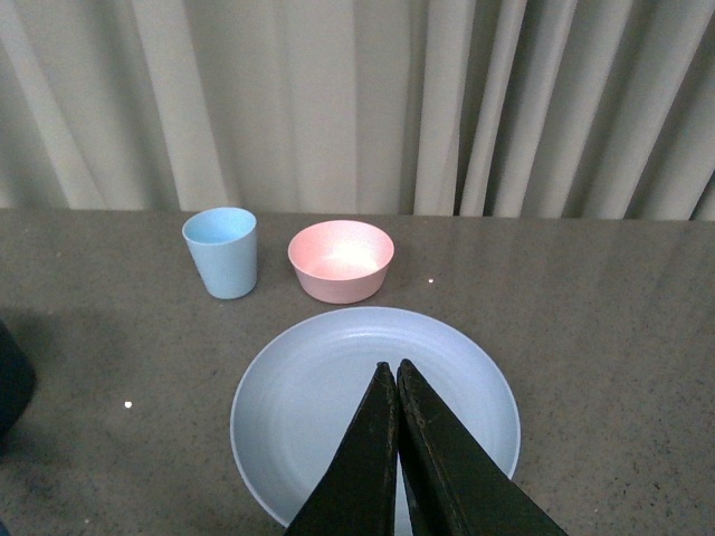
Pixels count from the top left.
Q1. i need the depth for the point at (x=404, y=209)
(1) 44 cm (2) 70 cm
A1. (2) 70 cm

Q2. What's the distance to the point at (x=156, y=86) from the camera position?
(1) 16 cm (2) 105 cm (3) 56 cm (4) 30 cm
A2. (3) 56 cm

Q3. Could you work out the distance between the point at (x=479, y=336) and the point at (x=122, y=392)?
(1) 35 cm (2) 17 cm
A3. (1) 35 cm

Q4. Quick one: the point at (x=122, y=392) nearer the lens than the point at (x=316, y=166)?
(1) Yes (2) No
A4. (1) Yes

